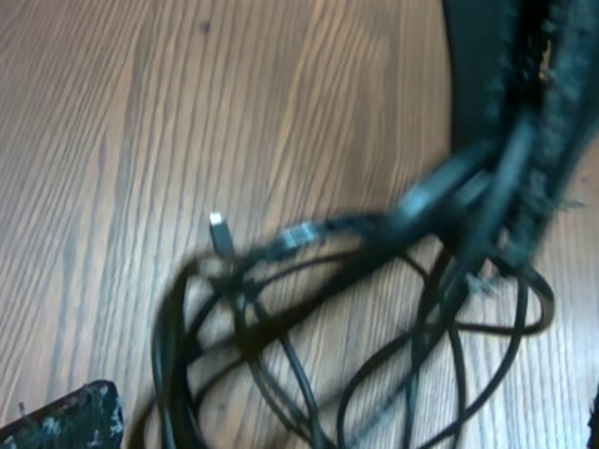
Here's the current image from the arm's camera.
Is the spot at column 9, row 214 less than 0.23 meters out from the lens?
no
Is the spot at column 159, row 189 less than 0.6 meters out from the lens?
yes
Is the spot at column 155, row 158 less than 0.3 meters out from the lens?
no
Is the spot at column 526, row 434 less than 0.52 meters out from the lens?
yes
